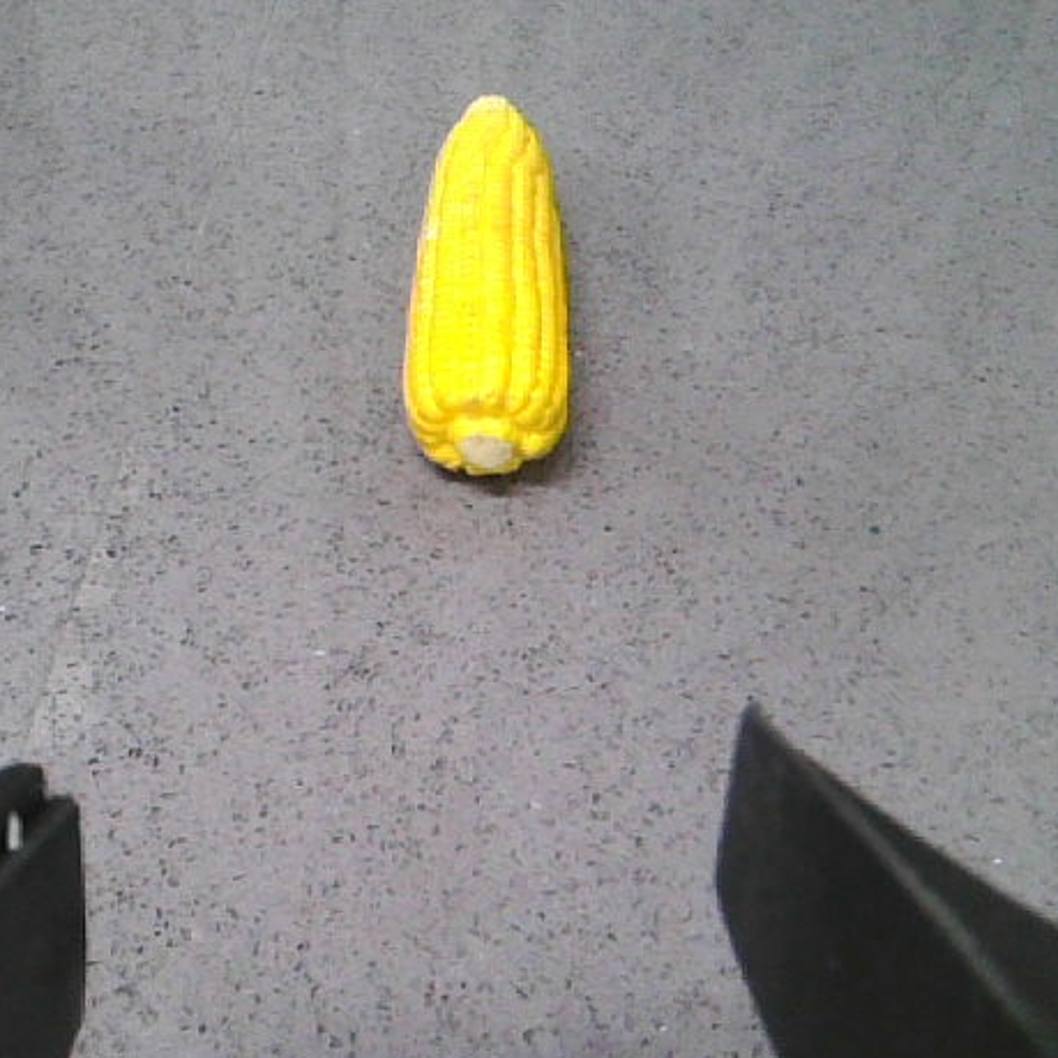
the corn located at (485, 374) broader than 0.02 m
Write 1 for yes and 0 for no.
1
